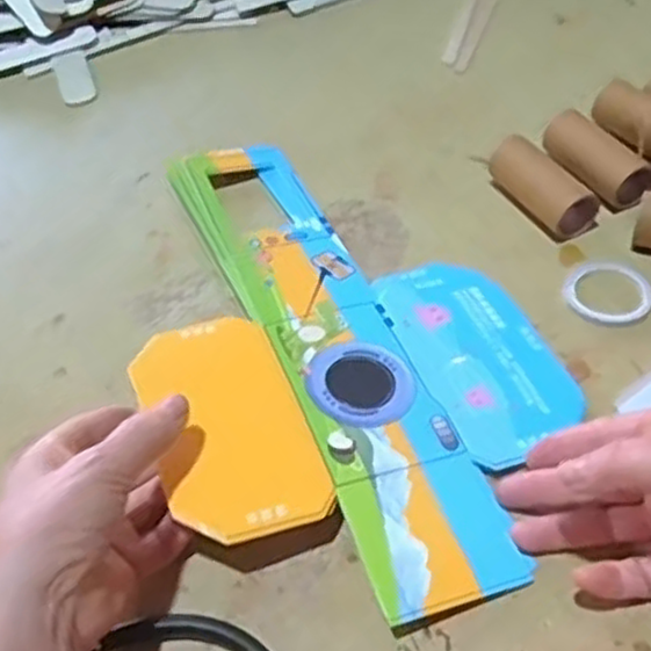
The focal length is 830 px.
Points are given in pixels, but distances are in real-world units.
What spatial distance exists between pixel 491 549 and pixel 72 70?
0.525 metres

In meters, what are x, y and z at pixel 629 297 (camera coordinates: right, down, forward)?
(0.174, -0.016, 0.482)

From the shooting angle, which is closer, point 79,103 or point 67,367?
point 67,367

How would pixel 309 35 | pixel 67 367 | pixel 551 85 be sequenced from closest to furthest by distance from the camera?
1. pixel 67 367
2. pixel 551 85
3. pixel 309 35

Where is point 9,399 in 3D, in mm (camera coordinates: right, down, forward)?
(-178, 42, 467)

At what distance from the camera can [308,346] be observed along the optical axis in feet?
1.462

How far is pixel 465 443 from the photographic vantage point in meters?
0.412

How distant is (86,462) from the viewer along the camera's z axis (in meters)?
0.331

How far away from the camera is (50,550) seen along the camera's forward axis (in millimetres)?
295

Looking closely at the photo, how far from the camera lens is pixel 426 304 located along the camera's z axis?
479 mm

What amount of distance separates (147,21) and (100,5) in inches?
1.69

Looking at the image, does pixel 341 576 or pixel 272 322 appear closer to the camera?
pixel 341 576

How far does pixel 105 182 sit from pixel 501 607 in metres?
0.401

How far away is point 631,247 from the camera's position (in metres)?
0.512

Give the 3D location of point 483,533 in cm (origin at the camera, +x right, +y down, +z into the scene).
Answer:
(7.3, 9.6, 38.3)

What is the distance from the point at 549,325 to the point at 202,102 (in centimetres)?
32.9

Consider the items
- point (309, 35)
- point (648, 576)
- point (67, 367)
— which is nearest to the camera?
point (648, 576)

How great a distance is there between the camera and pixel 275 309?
465 mm

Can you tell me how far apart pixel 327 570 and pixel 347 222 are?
0.242 meters

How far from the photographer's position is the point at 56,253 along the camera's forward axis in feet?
1.801

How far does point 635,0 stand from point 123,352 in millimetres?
517

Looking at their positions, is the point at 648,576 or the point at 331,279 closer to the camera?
the point at 648,576

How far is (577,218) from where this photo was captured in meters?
0.530
